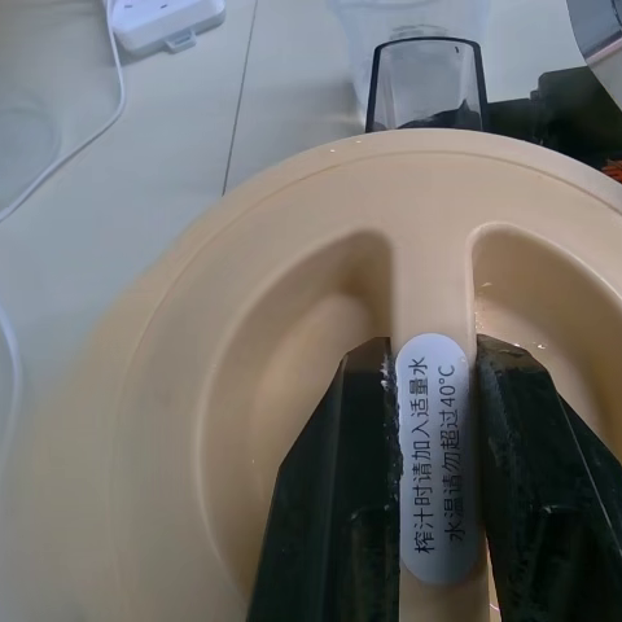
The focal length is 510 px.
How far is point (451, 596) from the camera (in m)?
0.078
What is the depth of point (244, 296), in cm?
10.4
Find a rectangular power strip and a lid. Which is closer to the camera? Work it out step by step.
Rectangular power strip: pixel (147, 26), depth ~ 37.7 cm
Lid: pixel (458, 233), depth ~ 10.6 cm
Depths: 10.6 < 37.7
Answer: lid
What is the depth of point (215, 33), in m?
0.397
